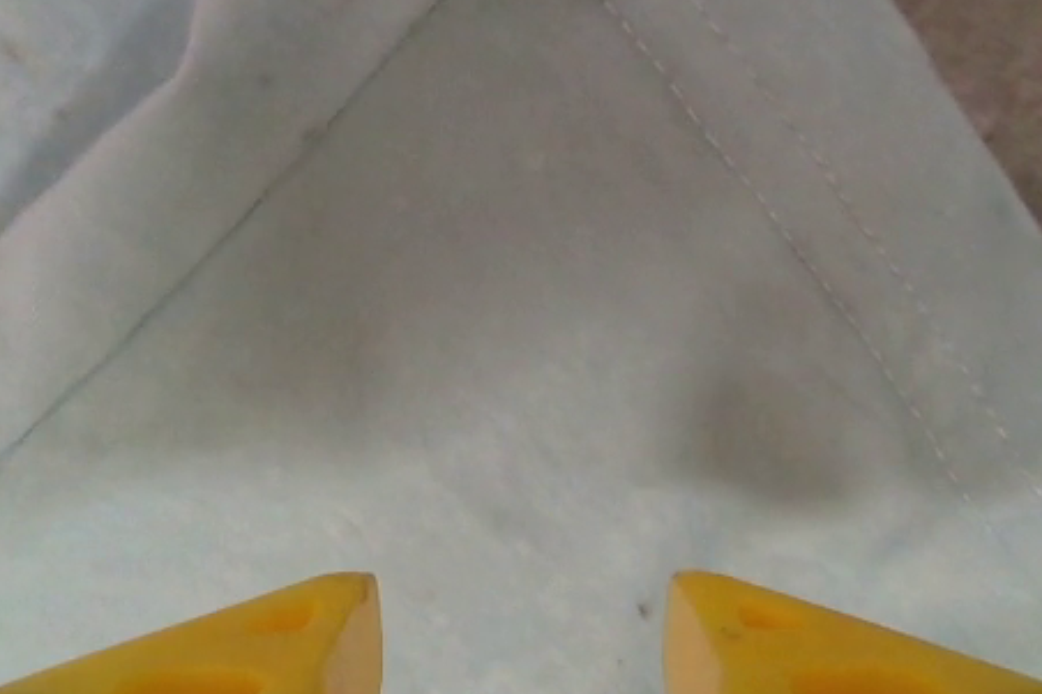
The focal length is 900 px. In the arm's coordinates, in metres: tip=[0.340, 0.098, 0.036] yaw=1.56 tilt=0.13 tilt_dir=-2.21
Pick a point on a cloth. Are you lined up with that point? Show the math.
Cloth: pixel (545, 247)
Spot straight below the gripper: (541, 494)
Gap right in the image ≈ 0.000 m
Gap up in the image ≈ 0.033 m
Image right, in the arm's axes = (cos(yaw), sin(yaw)) = (cos(1.56), sin(1.56)) = (0.011, 1.000)
Image up, in the arm's axes = (-sin(yaw), cos(yaw)) = (-1.000, 0.011)
Move = gap right × image right + gap up × image up = 0.000 × (0.011, 1.000) + 0.033 × (-1.000, 0.011) = (-0.033, 0.000) m
Target = tip + move = (0.340, 0.098) + (-0.033, 0.000) = (0.307, 0.098) m
Distance to move = √((-0.033)² + 0.000²) = 0.033 m
Lined up (within 0.02 m)? 0.033 ≥ 0.02, so no
